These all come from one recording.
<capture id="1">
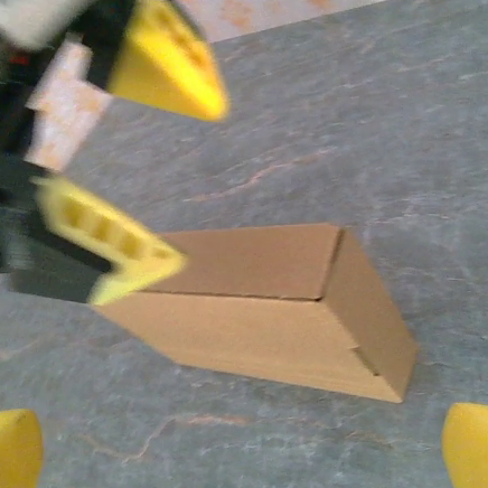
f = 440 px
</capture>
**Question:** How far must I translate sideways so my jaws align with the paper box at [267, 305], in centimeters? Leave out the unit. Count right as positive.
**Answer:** 1.4

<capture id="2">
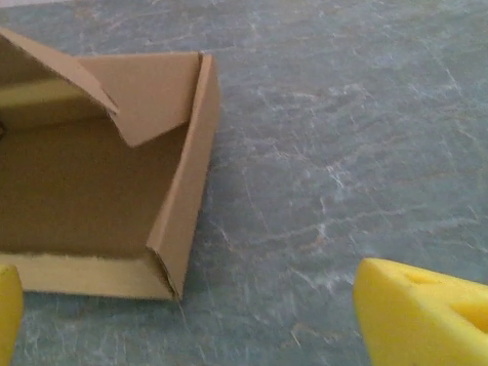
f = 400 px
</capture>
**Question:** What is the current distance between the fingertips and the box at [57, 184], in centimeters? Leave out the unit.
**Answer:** 21.2

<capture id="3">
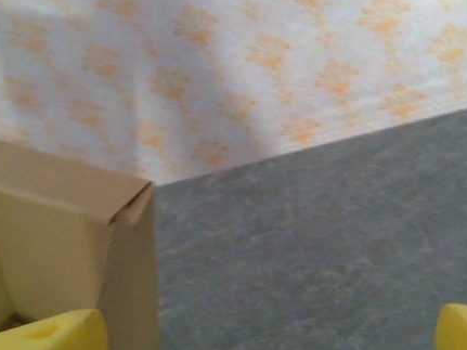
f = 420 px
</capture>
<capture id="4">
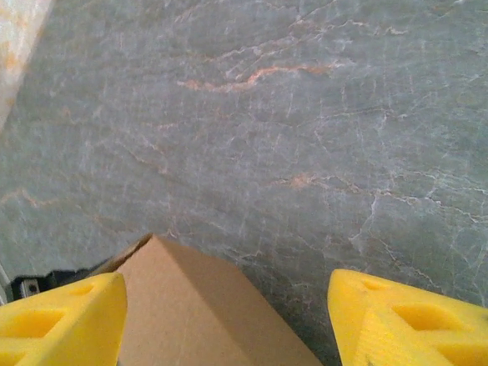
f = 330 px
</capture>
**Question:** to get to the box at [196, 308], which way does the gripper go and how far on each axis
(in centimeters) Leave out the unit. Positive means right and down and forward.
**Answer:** -1.1, 3.1, 1.9

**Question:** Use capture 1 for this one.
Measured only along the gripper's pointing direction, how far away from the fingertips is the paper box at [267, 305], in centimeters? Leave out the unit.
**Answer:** 11.1

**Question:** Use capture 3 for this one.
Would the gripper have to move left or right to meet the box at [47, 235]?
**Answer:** left

